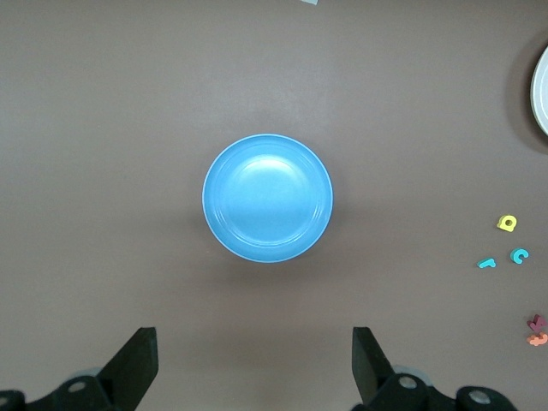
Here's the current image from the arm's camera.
Prompt: Find the distance between the spot at pixel (66, 365) and the spot at pixel (315, 196). (in millimeters)
Response: 520

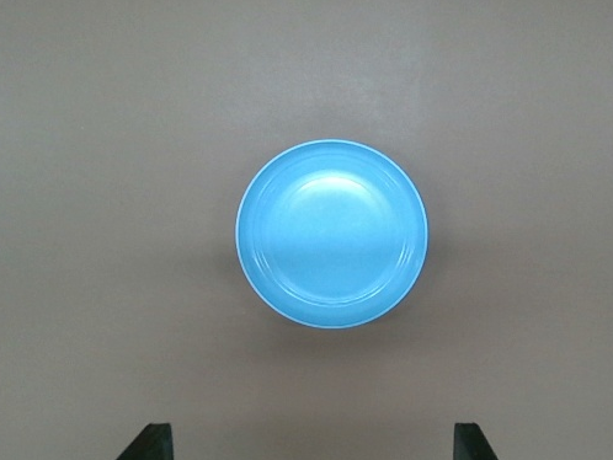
Prompt: Find the distance between the spot at pixel (337, 42) and the spot at pixel (571, 383). (in millimeters)
Response: 458

